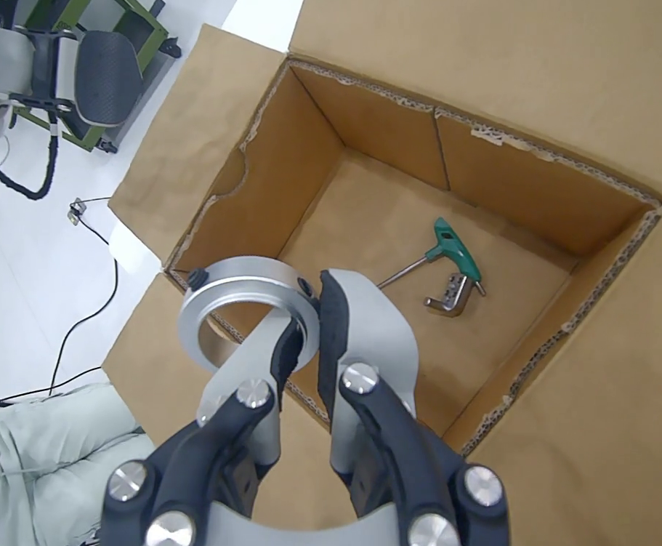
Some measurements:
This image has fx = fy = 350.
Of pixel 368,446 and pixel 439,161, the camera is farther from pixel 439,161.
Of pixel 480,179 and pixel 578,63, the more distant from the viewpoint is pixel 480,179.
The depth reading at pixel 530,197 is 278 millimetres.
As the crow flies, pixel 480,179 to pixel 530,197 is 46 millimetres.
